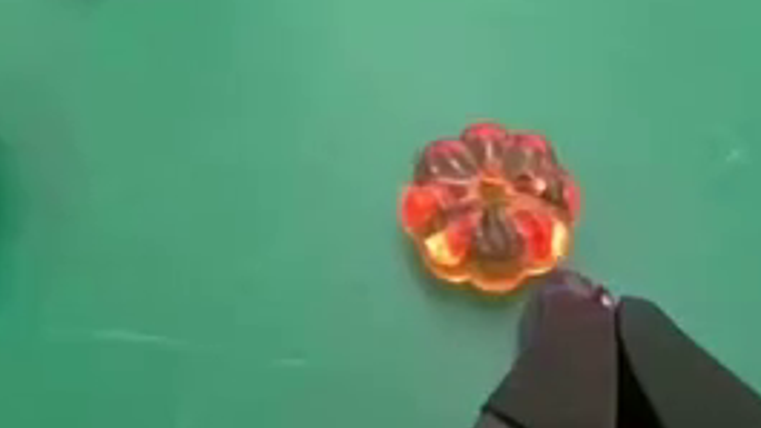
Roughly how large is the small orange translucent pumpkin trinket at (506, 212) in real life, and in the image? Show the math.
Actual size: about 2.4 cm
Opposite edges: (406, 189), (571, 227)
Size in the image = sqrt((571 - 406)^2 + (227 - 189)^2) = 169 px
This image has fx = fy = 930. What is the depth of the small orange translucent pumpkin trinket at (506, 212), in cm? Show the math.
Distance from the camera = focal length * actual size / size in the image = 930 * 2.4 / 169 = 13.2 cm
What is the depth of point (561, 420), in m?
0.073
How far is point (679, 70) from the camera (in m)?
0.155
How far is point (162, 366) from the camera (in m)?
0.124
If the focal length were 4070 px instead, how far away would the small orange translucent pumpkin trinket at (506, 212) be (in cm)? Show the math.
Distance from the camera = focal length * actual size / size in the image = 4070 * 2.4 / 169 = 57.8 cm
